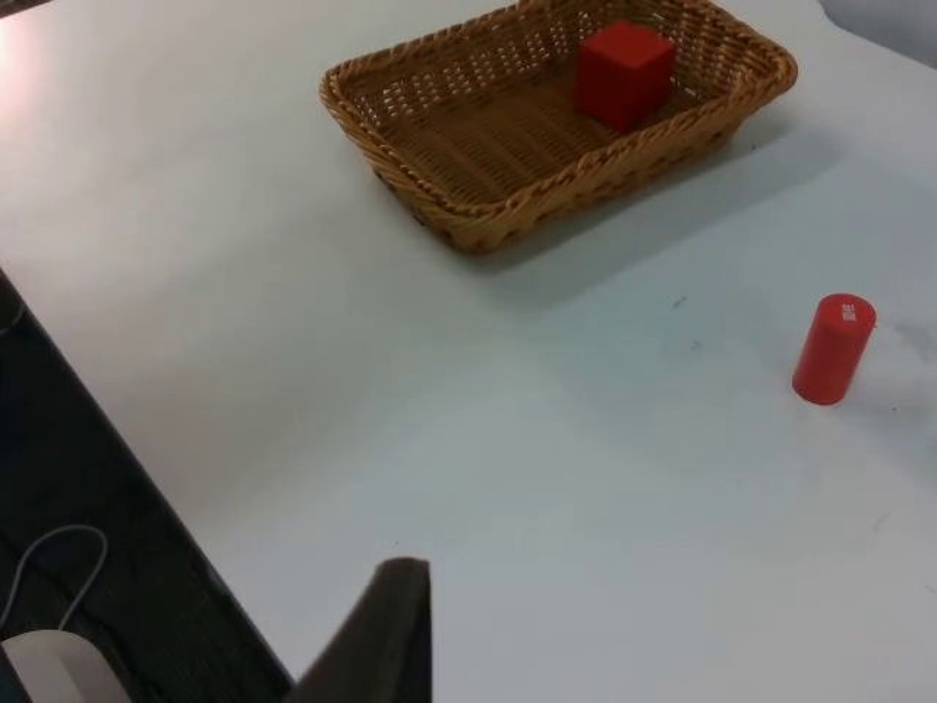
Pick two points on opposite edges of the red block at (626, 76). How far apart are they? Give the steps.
Actual size ≈ 7.0 cm
Edge pixels: (577, 67), (670, 85)
Apparent size = sqrt((670 - 577)^2 + (85 - 67)^2) = 95 px
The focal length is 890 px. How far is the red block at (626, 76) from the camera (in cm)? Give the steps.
Distance from the camera = focal length * actual size / apparent size = 890 * 7.0 / 95 = 65.6 cm
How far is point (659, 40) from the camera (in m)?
0.629
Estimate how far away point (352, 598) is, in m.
0.427
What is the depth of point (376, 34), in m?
0.783
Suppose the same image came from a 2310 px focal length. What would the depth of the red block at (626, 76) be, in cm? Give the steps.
Distance from the camera = focal length * actual size / apparent size = 2310 * 7.0 / 95 = 170.2 cm
